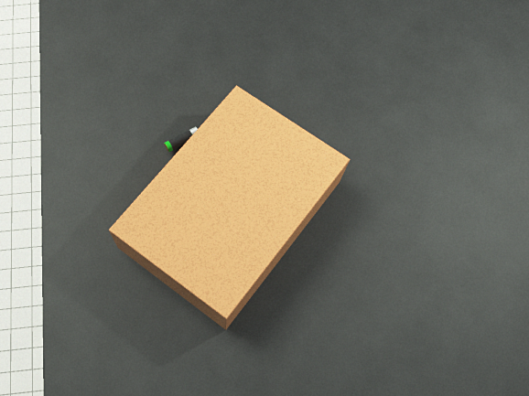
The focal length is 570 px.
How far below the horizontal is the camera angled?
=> ~66 degrees
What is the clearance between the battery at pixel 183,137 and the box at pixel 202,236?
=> ~1.5 cm
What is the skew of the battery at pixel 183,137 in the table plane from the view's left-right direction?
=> ~33 degrees
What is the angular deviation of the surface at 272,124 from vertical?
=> ~90 degrees
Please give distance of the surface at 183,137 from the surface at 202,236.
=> ~17.6 cm
